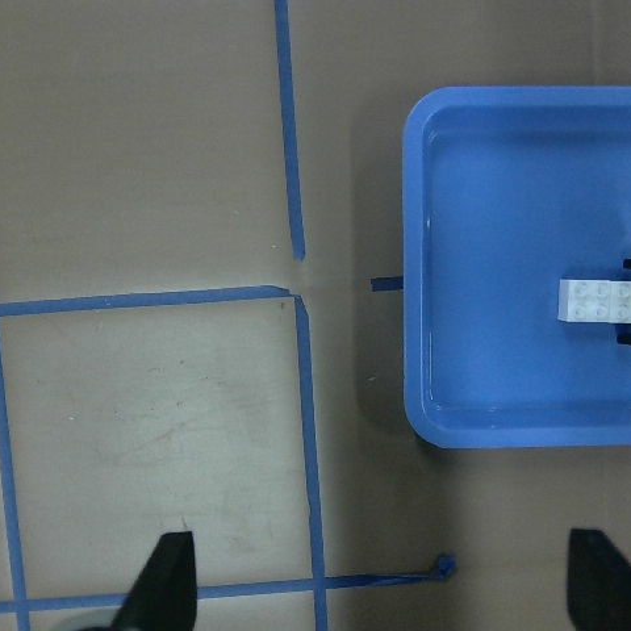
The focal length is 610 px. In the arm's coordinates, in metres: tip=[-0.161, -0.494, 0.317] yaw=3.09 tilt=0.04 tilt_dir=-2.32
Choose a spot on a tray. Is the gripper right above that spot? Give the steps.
Tray: pixel (505, 171)
Going straight down, the gripper lands at: (342, 360)
Gap right in the picture ≈ 0.130 m
Gap up in the picture ≈ 0.147 m
Picture right, in the arm's axes = (cos(yaw), sin(yaw)) = (cos(3.09), sin(3.09)) = (-0.999, 0.052)
Picture up, in the arm's axes = (-sin(yaw), cos(yaw)) = (-0.052, -0.999)
Move = gap right × picture right + gap up × picture up = 0.130 × (-0.999, 0.052) + 0.147 × (-0.052, -0.999) = (-0.138, -0.140) m
New position = tip + move = (-0.161, -0.494) + (-0.138, -0.140) = (-0.299, -0.634) m
Length of the move = √((-0.138)² + (-0.140)²) = 0.197 m
Lined up (within 0.02 m)? 0.197 ≥ 0.02, so no
